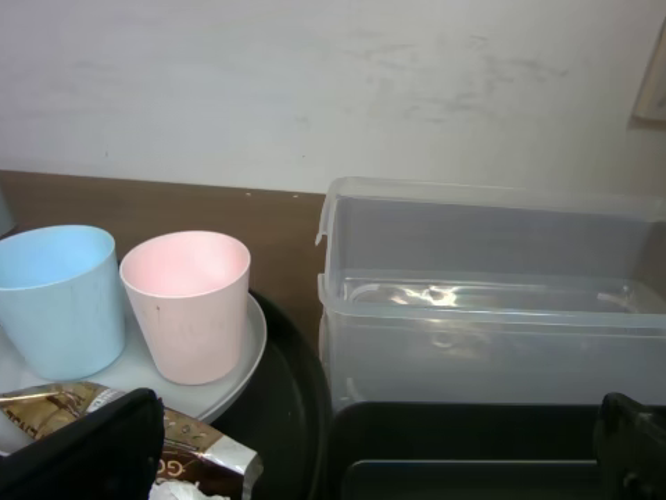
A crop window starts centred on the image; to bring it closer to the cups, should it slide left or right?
left

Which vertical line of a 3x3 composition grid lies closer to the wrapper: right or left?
left

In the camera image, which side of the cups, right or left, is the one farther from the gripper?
left

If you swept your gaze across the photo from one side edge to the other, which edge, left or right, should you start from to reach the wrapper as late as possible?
right

